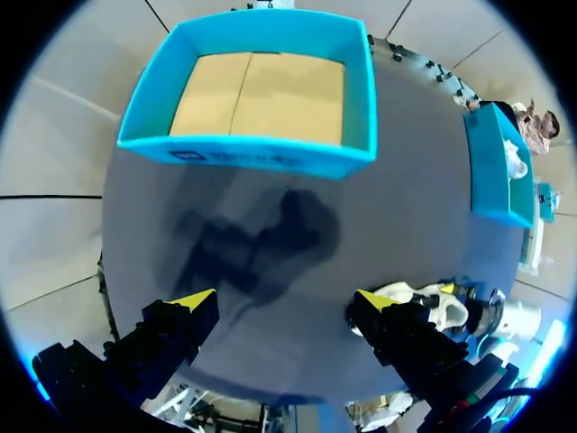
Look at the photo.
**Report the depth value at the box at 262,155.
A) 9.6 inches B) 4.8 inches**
A

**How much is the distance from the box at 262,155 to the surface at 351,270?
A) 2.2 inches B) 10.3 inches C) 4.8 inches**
B

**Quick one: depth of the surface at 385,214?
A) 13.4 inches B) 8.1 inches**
A

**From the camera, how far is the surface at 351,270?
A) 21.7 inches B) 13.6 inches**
B

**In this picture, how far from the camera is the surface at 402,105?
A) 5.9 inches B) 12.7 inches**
B

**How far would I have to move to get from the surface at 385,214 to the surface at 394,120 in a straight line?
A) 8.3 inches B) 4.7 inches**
A

